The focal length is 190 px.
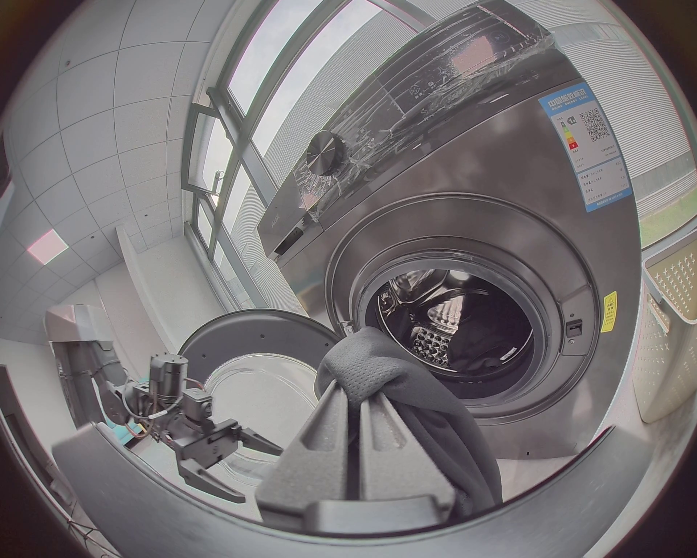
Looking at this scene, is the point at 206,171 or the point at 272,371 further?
the point at 206,171

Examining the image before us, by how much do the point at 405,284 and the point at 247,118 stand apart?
6.078ft

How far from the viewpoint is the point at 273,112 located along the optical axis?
1089 mm

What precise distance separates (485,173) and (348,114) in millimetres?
167

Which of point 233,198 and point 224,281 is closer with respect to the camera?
point 233,198

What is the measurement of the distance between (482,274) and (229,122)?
2.16 metres

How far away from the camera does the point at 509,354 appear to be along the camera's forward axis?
0.797 feet

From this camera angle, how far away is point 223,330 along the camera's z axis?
0.31m

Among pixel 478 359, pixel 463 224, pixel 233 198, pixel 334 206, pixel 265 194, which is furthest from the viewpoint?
pixel 233 198

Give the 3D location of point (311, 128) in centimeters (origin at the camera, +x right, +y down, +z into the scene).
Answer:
(-24.1, -96.5, 100.2)

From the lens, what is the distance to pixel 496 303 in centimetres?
37.6

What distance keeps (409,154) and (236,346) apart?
405mm

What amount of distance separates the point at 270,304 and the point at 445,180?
2.66 meters

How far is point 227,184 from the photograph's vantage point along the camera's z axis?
69.61 inches

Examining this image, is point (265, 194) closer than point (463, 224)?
No

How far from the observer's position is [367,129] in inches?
6.87

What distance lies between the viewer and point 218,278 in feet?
10.62

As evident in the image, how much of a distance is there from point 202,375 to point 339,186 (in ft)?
1.38

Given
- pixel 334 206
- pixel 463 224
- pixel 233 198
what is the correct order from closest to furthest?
pixel 463 224 → pixel 334 206 → pixel 233 198

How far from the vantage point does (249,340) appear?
0.32 m

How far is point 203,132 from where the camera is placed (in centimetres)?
147.8

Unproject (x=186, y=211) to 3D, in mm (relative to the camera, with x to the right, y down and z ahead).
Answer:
(-3059, -1249, 2728)

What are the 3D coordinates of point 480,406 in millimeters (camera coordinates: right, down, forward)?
(247, 240, 264)
